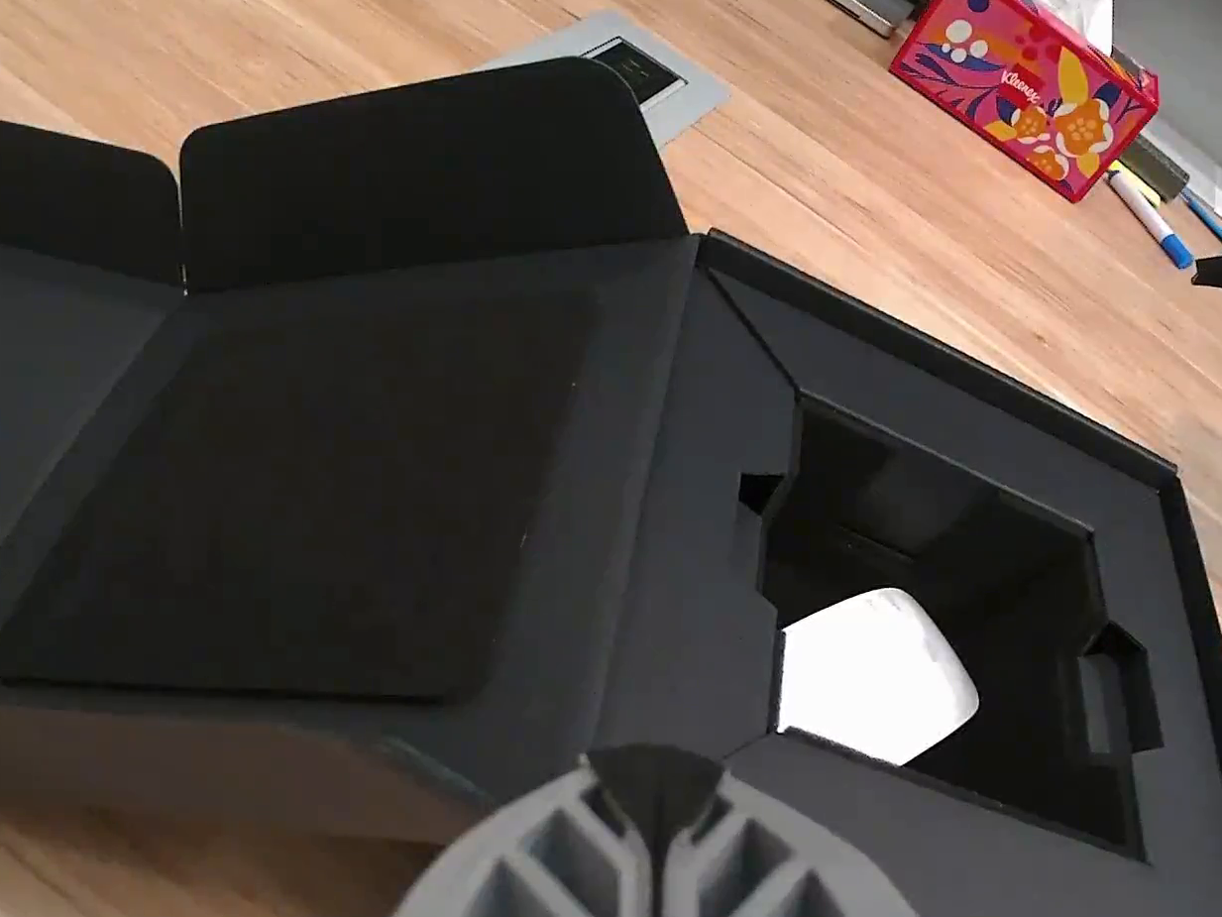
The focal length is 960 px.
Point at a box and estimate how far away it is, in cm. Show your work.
Location: (988, 58)
Edge pixels: (929, 5), (1124, 148)
Span in the image = √((1124 - 929)² + (148 - 5)²) = 242 px
True span ≈ 22.4 cm
Distance = focal length · true span / span in the image = 960 · 22.4 / 242 = 88.9 cm
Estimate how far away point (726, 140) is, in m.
0.69
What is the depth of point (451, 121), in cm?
30.5
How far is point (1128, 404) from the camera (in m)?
0.71
